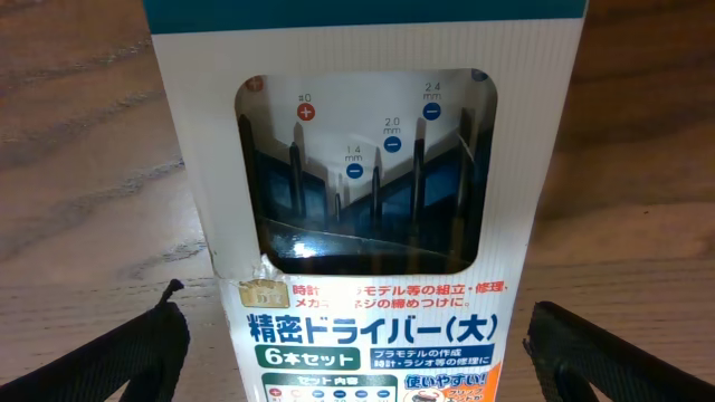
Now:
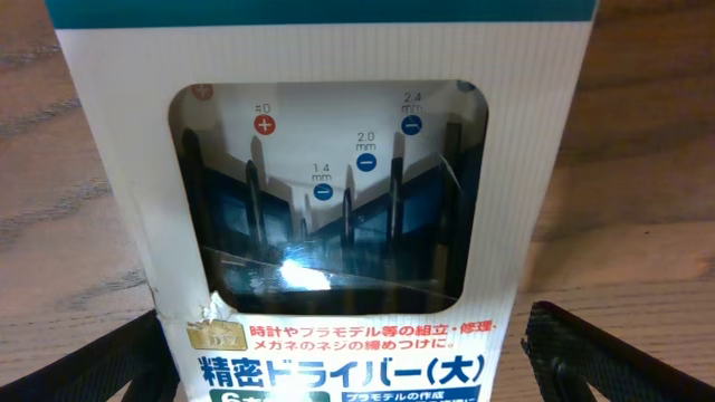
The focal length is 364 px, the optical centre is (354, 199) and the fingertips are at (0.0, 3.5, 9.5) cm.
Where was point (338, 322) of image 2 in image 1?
[369, 281]
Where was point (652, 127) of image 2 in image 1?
[647, 115]
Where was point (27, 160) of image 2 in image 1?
[102, 146]
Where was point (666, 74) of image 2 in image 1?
[657, 67]
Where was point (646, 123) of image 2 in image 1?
[641, 111]
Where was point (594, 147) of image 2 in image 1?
[595, 132]
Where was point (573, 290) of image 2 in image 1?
[579, 267]
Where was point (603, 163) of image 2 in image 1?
[603, 147]
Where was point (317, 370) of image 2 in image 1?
[350, 326]
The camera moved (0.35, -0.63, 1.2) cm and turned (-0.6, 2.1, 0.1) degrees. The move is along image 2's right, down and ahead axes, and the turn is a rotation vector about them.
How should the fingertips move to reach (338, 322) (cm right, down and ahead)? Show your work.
Match in image 1: (369, 281)
Lens distortion: small
Corrected for the turn = (369, 281) rotated by (0.6, -2.1, -0.1) degrees = (356, 277)
Parallax in y = 277 - 322 = -45 px
Pixels from centre = 277 - 199 = 78 px
Depth = (focal length * move down - pixels from centre * move ahead) / parallax = (364 * (-0.63) - 78 * 1.2) / (-45) = (-229.32 - 93.6) / (-45) = -322.92 / (-45) = 7.2 cm
Right of the camera = (x - centre x) * depth / focal length = (338 - 354) * 7.2 / 364 = -0.3 cm
Down from the camera = (y - centre y) * depth / focal length = (322 - 199) * 7.2 / 364 = 2.4 cm
From the fingertips = (right, down, depth) - fingertips = (-0.3, 2.4, 7.2) - (0.0, 3.5, 9.5) = (-0.3, -1.1, -2.3) cm
Between the fingers? no
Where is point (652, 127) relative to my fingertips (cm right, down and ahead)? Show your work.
Match in image 1: (647, 115)
Lens distortion: small
Corrected for the turn = (647, 115) rotated by (0.6, -2.1, -0.1) degrees = (626, 113)
Parallax in x = 626 - 652 = -26 px
Pixels from centre = 626 - 354 = 272 px
Depth = (focal length * move right - pixels from centre * move ahead) / parallax = (364 * 0.35 - 272 * 1.2) / (-26) = (127.4 - 326.4) / (-26) = -199 / (-26) = 7.7 cm
Right of the camera = (x - centre x) * depth / focal length = (652 - 354) * 7.7 / 364 = 6.3 cm
Down from the camera = (y - centre y) * depth / focal length = (127 - 199) * 7.7 / 364 = -1.5 cm
From the fingertips = (right, down, depth) - fingertips = (6.3, -1.5, 7.7) - (0.0, 3.5, 9.5) = (6.3, -5.0, -1.8) cm
Between the fingers? no
